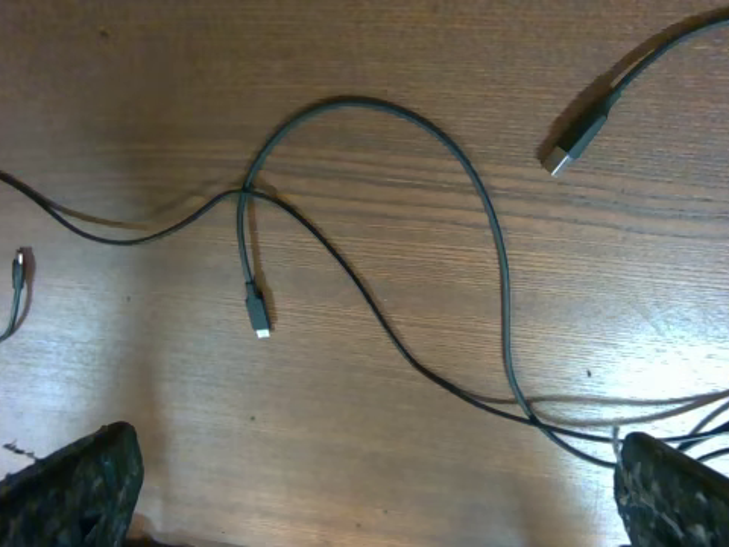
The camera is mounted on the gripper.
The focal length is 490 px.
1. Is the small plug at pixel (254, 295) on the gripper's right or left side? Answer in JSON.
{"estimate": "left"}
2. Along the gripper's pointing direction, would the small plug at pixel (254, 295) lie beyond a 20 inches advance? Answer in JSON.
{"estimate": false}
